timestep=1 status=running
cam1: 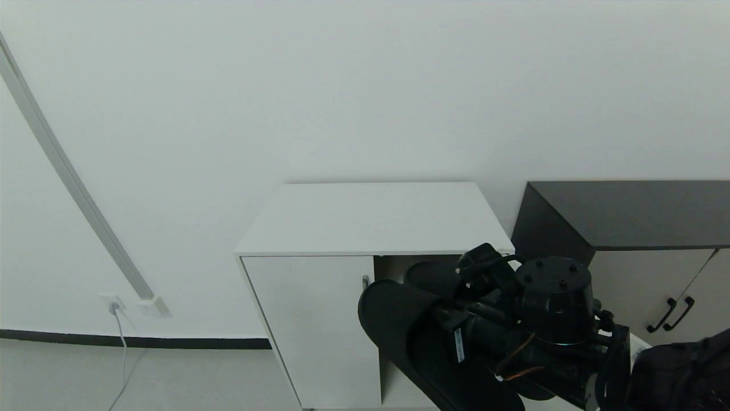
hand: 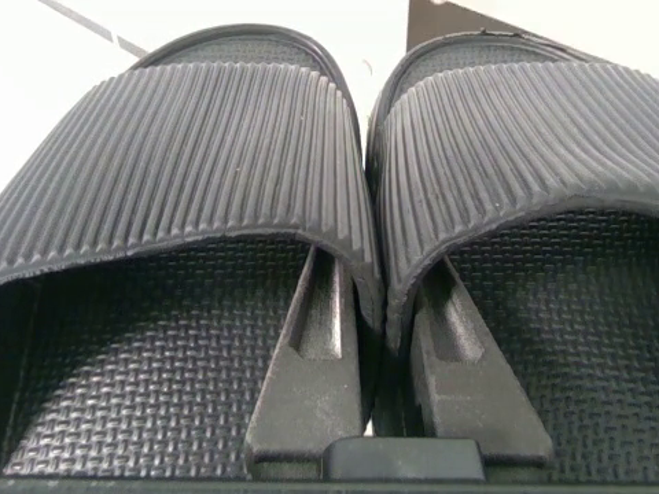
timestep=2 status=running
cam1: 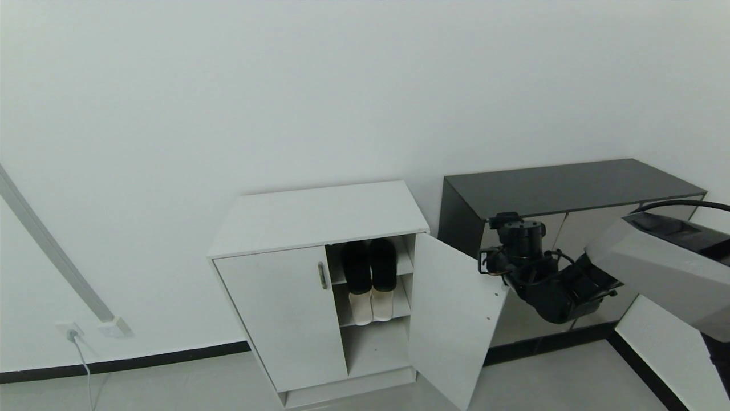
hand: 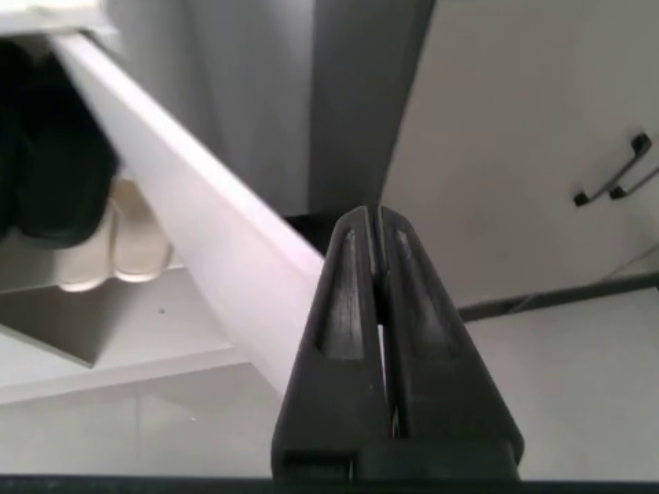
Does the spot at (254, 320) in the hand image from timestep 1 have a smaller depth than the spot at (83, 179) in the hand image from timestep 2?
Yep
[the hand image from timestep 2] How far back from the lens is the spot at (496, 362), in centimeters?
Approx. 111.4 cm
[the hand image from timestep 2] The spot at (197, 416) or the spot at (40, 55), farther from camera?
The spot at (197, 416)
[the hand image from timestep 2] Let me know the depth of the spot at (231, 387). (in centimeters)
Approx. 105.6 cm
